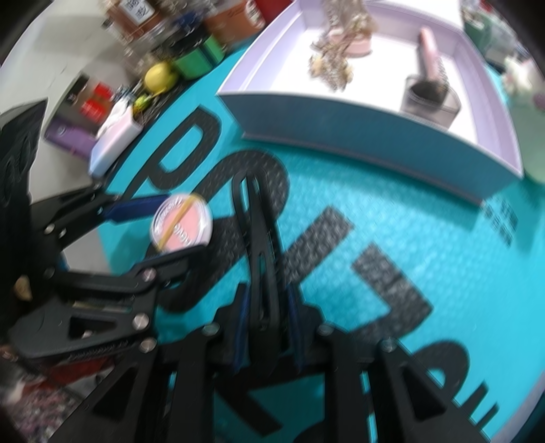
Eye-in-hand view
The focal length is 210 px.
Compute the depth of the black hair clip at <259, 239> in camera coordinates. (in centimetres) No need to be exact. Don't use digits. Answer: twelve centimetres
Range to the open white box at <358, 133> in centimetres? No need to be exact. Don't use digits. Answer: twelve centimetres
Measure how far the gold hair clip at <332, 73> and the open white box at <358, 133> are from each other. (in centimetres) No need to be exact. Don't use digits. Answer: nine centimetres
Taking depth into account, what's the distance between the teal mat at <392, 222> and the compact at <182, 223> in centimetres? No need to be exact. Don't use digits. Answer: fifteen centimetres
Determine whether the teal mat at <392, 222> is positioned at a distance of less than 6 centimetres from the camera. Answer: no
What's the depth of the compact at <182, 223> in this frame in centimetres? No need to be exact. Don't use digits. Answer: fourteen centimetres
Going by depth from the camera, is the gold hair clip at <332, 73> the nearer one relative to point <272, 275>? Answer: no
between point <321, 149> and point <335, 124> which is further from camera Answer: point <321, 149>
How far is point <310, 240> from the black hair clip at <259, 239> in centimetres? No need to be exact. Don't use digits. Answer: four centimetres
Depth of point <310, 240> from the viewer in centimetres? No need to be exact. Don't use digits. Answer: fourteen centimetres
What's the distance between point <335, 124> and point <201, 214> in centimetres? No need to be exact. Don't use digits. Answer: eleven centimetres
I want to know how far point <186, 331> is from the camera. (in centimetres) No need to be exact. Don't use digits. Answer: sixteen centimetres
